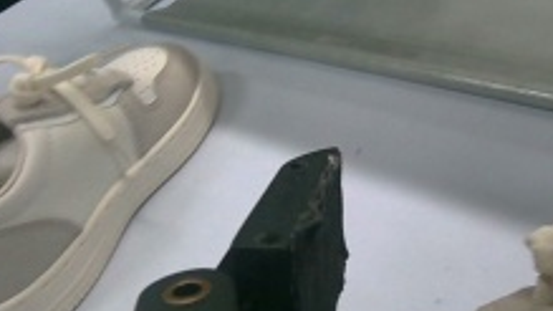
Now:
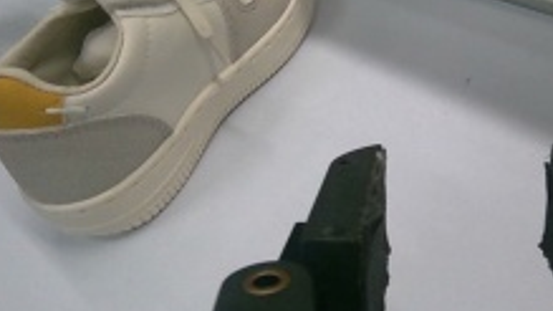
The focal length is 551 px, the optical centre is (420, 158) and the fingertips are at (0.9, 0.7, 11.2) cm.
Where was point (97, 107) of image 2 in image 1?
[2, 216]
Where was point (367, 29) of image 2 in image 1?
[270, 114]
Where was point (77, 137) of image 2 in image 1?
out of view
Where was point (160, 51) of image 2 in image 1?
[63, 157]
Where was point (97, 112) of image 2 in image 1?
[2, 221]
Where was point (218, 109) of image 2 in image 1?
[128, 204]
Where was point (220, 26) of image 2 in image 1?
[124, 127]
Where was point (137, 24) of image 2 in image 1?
[39, 135]
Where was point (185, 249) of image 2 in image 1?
out of view
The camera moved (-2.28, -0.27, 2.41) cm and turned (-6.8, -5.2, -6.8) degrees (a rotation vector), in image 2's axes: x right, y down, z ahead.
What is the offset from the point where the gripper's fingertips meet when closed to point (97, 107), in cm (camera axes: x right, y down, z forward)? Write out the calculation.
In image 1: (2, 216)
Lens distortion: small, but there's too little parallax to triangulate reliably
Estimated depth: about 18.6 cm
Right of the camera = (x - centre x) * depth / focal length = (97 - 420) * 18.6 / 551 = -10.9 cm
Down from the camera = (y - centre y) * depth / focal length = (107 - 158) * 18.6 / 551 = -1.7 cm
Offset = (right, down, depth) - fingertips = (-10.9, -1.7, 18.6) - (0.9, 0.7, 11.2) = (-11.8, -2.4, 7.4) cm
Between the fingers? no
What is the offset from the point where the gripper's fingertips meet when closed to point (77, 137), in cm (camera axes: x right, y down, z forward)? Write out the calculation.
In image 1: out of view, so can't triangulate
Estimated depth: about 18.8 cm
Right of the camera = (x - centre x) * depth / focal length = (77 - 420) * 18.8 / 551 = -11.7 cm
Down from the camera = (y - centre y) * depth / focal length = (137 - 158) * 18.8 / 551 = -0.7 cm
Offset = (right, down, depth) - fingertips = (-11.7, -0.7, 18.8) - (0.9, 0.7, 11.2) = (-12.6, -1.4, 7.6) cm
Between the fingers? no
